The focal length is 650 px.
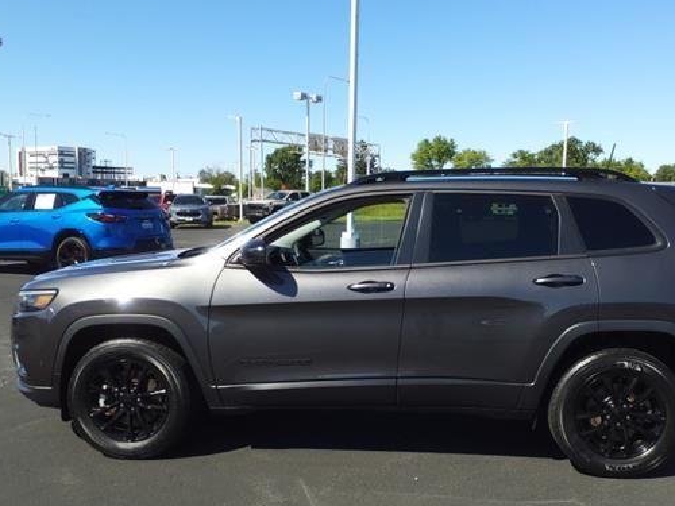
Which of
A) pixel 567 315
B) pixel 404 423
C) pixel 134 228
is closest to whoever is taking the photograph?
pixel 567 315

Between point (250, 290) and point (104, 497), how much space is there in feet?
4.51

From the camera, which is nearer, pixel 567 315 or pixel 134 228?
pixel 567 315

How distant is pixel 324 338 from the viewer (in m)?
3.77

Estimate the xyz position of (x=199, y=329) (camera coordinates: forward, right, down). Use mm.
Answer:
(3893, -809, 452)

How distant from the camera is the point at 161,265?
4055mm

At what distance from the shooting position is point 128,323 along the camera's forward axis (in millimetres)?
3981

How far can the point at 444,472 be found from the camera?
3796mm

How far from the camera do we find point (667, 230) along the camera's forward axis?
144 inches

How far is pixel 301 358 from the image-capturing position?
382cm

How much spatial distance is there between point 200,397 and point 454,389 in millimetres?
1579

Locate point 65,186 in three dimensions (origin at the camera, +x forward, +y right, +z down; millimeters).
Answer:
(13011, -5249, -1277)

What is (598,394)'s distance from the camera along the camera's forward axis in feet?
12.0

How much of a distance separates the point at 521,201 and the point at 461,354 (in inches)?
38.4

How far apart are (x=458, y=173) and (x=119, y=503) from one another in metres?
2.76

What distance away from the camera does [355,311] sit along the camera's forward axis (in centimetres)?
374

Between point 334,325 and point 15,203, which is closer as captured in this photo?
point 334,325

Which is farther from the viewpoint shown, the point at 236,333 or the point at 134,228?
the point at 134,228

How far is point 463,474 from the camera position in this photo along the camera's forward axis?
377 centimetres

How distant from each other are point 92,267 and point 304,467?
1.85m

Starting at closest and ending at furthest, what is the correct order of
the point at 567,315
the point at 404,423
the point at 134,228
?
the point at 567,315
the point at 404,423
the point at 134,228

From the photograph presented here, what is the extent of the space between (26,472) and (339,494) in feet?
6.28

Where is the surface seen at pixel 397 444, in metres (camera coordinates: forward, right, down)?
(4.23, 0.39, 1.25)
